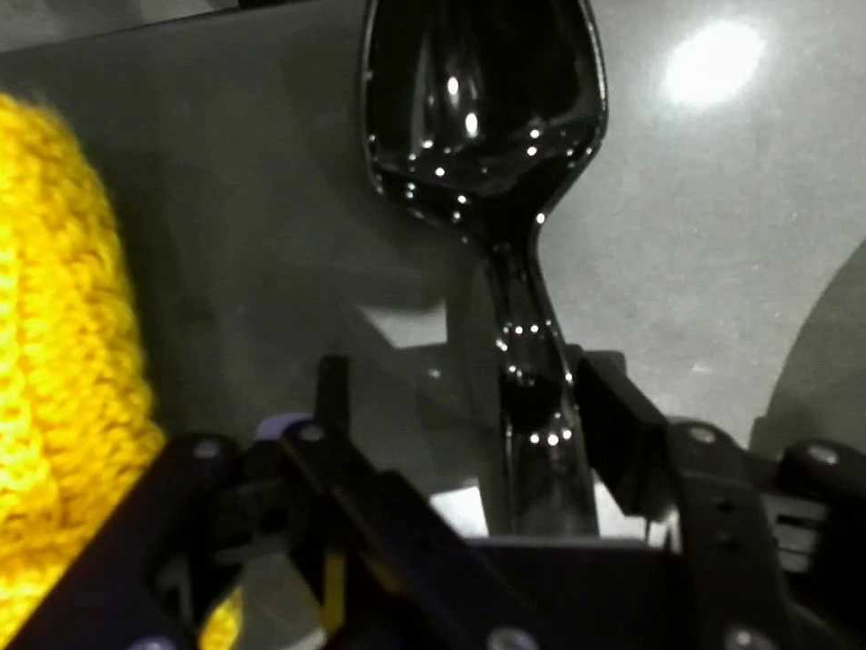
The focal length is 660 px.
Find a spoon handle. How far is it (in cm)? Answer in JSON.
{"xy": [548, 468], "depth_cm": 15.5}
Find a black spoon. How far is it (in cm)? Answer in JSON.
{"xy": [483, 73], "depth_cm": 14.6}
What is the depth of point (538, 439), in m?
0.15
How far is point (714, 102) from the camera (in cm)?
17.3
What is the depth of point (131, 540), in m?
0.09
